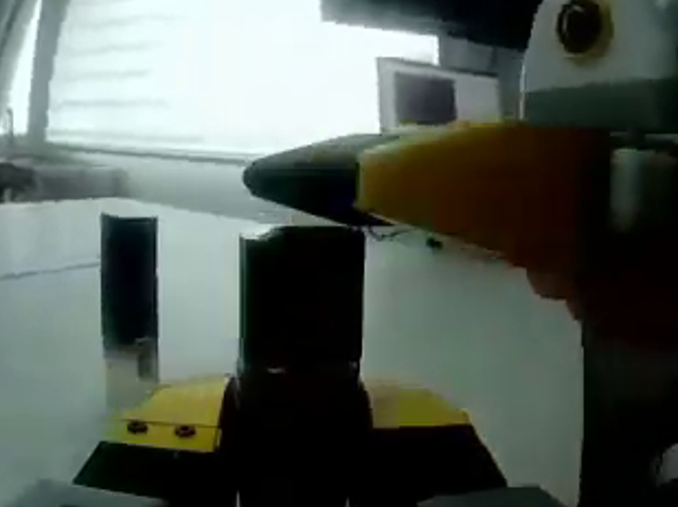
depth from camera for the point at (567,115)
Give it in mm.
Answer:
168 millimeters.
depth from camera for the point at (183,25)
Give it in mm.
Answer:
1558 millimeters.
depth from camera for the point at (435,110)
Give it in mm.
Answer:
987 millimeters.
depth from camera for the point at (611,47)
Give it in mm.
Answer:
145 millimeters.
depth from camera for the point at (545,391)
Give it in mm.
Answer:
323 millimeters.
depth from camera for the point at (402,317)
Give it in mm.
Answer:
500 millimeters.
